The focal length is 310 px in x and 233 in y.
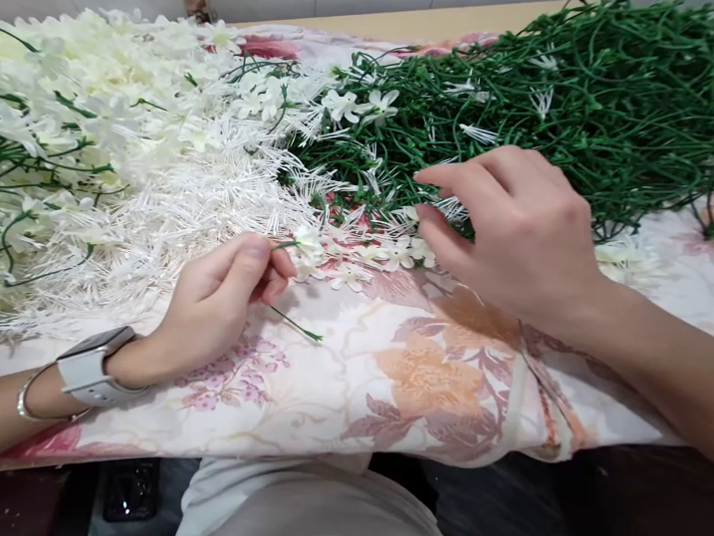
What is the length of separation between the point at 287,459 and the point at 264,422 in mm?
254

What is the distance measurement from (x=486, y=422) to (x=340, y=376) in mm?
94

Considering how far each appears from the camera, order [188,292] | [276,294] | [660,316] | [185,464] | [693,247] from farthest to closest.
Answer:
[185,464] > [693,247] > [660,316] > [276,294] > [188,292]

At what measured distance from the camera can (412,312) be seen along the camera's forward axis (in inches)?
9.50

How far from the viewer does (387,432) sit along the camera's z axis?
0.654 ft

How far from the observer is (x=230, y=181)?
0.744 feet

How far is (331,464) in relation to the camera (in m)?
0.348

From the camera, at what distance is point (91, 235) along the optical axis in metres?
0.169

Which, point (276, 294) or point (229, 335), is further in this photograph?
point (276, 294)

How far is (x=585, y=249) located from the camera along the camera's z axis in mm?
182

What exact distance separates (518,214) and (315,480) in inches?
15.99

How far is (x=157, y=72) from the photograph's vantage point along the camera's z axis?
0.245 meters

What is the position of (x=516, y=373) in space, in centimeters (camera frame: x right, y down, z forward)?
(9.7, 9.1, 23.3)

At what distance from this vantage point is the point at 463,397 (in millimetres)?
218

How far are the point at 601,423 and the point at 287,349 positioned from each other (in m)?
0.200

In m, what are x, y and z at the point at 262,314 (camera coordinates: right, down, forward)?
(-0.071, 0.045, 0.218)

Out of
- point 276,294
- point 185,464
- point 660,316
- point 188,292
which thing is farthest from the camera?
point 185,464

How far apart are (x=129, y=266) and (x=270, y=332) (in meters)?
0.120

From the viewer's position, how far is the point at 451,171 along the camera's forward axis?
17.9cm

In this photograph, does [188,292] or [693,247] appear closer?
[188,292]

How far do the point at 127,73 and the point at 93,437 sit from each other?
0.406 metres

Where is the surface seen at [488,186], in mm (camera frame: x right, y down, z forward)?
(58, -50, 171)

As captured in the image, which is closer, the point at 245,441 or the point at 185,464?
the point at 245,441
